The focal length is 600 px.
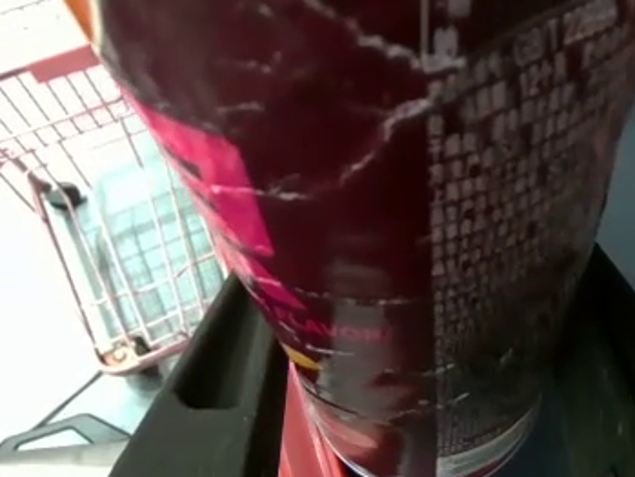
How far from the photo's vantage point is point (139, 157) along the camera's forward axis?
1448 millimetres

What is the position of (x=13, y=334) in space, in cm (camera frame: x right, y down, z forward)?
(-60.7, 19.3, 124.2)

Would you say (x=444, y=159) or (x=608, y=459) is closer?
(x=444, y=159)

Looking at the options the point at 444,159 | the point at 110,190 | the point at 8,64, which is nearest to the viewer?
the point at 444,159

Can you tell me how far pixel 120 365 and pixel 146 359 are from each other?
0.05 m

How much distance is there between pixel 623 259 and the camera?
0.19 m

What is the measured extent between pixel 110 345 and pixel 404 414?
1171mm

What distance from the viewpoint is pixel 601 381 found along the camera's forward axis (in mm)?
86

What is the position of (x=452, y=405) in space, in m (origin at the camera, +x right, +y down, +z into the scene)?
(0.022, 0.027, 0.094)

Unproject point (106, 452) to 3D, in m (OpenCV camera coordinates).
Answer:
(-0.312, 0.319, 0.905)

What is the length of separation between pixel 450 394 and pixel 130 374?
1129 mm

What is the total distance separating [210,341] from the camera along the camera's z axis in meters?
0.10

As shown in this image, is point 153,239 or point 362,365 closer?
point 362,365

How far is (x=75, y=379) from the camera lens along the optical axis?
1160mm

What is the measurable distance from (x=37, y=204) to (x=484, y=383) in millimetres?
1425

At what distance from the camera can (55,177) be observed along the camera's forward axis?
55.92 inches

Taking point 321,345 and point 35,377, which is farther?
point 35,377

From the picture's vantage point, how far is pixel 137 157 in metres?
1.44

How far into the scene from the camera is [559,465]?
0.501 ft

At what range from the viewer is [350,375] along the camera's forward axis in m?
0.09

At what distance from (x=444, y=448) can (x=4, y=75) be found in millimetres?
647

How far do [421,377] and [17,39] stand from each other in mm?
697

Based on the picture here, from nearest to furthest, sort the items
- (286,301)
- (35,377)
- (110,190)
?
(286,301), (35,377), (110,190)
